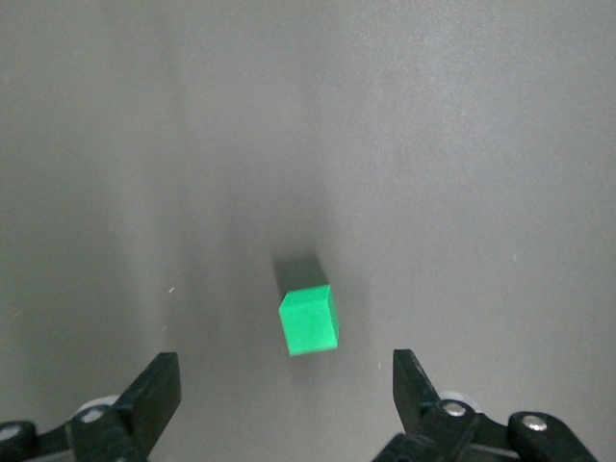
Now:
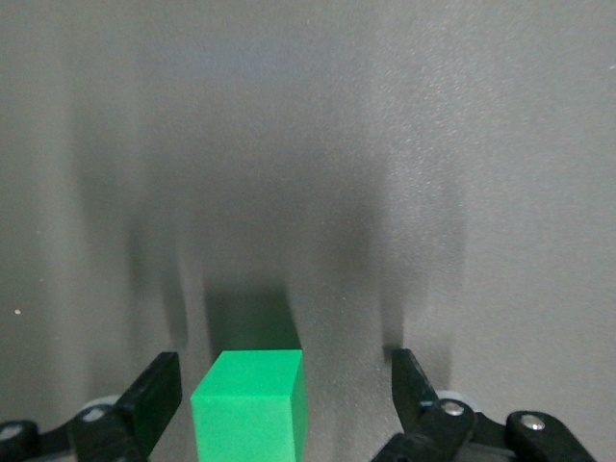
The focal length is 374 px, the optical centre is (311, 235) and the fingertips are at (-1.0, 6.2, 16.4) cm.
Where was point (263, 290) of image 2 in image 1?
[304, 255]
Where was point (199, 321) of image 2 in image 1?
[271, 276]
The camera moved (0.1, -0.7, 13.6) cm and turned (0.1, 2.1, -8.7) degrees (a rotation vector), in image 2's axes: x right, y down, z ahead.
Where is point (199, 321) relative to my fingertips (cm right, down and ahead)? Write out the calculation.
In image 1: (271, 276)
Lens distortion: small
Without the rotation = (271, 276) rotated by (-0.1, -2.1, 8.7) degrees = (251, 269)
Disparity in x = 251 - 199 = 52 px
Pixels from centre = 251 - 311 = -60 px
Depth = (focal length · move right - pixels from centre · move ahead) / disparity = (374 · 0.1 - (-60) · 13.6) / 52 = (37.4 - (-816)) / 52 = 853.4 / 52 = 16.4 cm
Right of the camera = (x - centre x) · depth / focal length = (199 - 311) · 16.4 / 374 = -4.9 cm
Down from the camera = (y - centre y) · depth / focal length = (321 - 235) · 16.4 / 374 = 3.8 cm
Offset = (right, down, depth) - fingertips = (-4.9, 3.8, 16.4) - (-1.0, 6.2, 16.4) = (-3.9, -2.4, 0.0) cm
Between the fingers? no
